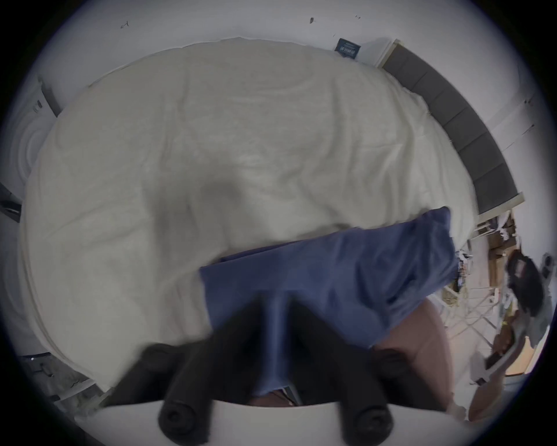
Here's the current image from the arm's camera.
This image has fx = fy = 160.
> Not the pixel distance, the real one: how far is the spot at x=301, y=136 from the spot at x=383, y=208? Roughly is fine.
approx 18cm
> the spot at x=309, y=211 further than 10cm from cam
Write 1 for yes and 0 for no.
1
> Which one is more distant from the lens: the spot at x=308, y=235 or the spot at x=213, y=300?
The spot at x=308, y=235, it's more distant.
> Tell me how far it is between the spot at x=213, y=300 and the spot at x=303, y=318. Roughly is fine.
I get 11cm.
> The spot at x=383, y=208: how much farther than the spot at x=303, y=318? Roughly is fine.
16cm, approximately.
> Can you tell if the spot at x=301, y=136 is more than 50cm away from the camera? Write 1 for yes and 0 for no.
0
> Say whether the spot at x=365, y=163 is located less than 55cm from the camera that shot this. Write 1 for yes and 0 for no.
1
